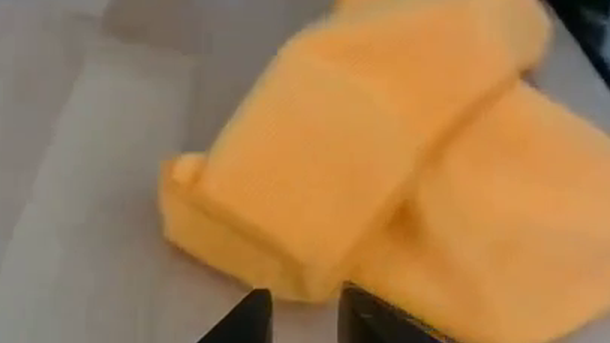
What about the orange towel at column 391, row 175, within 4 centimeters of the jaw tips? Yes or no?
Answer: No
